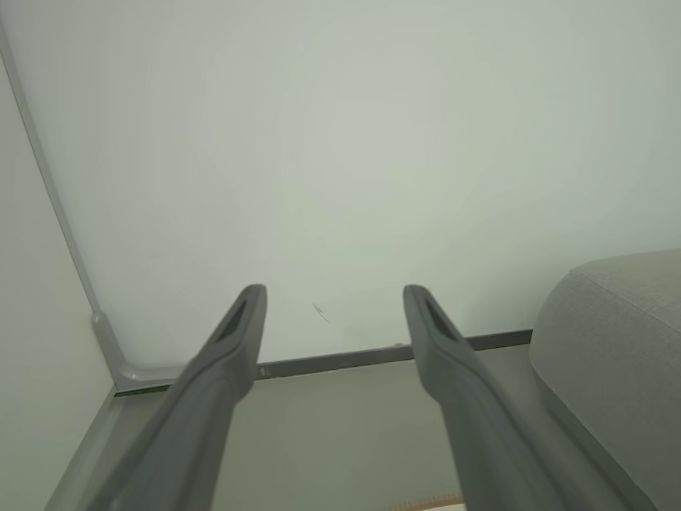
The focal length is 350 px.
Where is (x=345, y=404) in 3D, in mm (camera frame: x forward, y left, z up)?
(795, -13, -351)

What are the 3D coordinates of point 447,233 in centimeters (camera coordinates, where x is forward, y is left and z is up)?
(80.0, -25.0, 5.0)

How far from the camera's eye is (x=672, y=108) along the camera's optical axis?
731 mm

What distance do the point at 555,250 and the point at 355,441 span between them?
2.180ft

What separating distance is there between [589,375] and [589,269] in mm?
189

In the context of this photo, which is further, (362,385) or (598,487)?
(362,385)

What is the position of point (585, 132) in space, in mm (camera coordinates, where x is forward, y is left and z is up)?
(737, -533, 268)

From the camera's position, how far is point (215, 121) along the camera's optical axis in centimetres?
66.1

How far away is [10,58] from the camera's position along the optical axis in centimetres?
57.3

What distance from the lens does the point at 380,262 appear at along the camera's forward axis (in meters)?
0.810

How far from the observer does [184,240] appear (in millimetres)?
736

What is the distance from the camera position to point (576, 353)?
58.3 cm

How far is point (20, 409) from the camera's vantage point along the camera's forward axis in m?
0.502

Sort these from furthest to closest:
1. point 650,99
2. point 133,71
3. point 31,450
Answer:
point 650,99, point 133,71, point 31,450

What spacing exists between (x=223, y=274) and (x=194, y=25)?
1.556ft

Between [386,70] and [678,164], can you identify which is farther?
[678,164]

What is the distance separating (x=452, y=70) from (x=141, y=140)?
0.611 m

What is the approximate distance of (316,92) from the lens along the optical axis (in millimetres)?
658

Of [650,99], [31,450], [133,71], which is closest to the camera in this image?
[31,450]

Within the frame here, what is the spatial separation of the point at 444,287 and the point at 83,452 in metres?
0.849

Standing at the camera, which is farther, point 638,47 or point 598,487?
point 638,47

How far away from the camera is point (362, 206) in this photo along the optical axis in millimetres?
754

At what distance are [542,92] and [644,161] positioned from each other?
327mm
